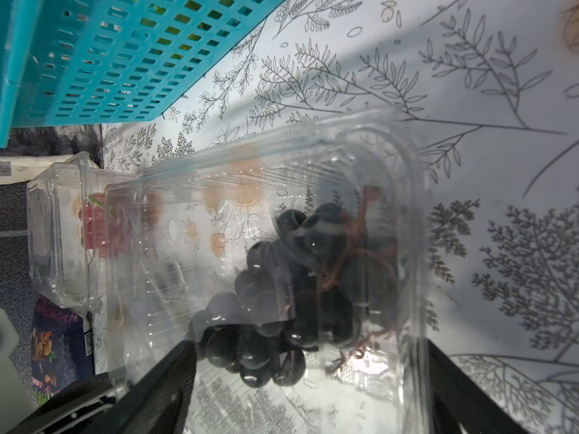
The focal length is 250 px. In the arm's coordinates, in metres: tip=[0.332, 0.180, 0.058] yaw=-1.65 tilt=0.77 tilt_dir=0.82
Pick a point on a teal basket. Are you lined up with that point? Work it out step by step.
Teal basket: pixel (97, 50)
Spot straight below the gripper: (358, 311)
Gap right in the picture ~ -0.122 m
Gap up in the picture ~ 0.133 m
Picture right, in the arm's axes = (cos(yaw), sin(yaw)) = (cos(-1.65), sin(-1.65)) = (-0.079, -0.997)
Picture up, in the arm's axes = (-sin(yaw), cos(yaw)) = (0.997, -0.079)
Move = gap right * picture right + gap up * picture up = -0.122 * (-0.079, -0.997) + 0.133 * (0.997, -0.079) = (0.142, 0.111) m
Goal = tip + move = (0.332, 0.180) + (0.142, 0.111) = (0.474, 0.291) m
Length of the move = sqrt(0.142**2 + 0.111**2) = 0.180 m
Lined up (within 0.02 m)? 0.180 >= 0.02, so no
